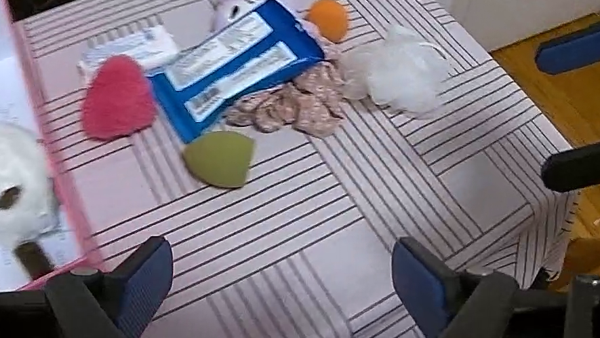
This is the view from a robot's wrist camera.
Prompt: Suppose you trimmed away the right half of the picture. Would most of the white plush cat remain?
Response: yes

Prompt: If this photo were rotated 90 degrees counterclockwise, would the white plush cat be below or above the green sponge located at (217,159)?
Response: below

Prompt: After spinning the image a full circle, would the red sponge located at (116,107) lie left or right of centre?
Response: left

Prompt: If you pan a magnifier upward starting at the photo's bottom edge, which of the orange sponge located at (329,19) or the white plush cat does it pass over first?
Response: the white plush cat

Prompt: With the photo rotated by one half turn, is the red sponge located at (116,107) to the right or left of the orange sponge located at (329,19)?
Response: right

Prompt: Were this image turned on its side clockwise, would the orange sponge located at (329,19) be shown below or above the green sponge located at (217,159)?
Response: below

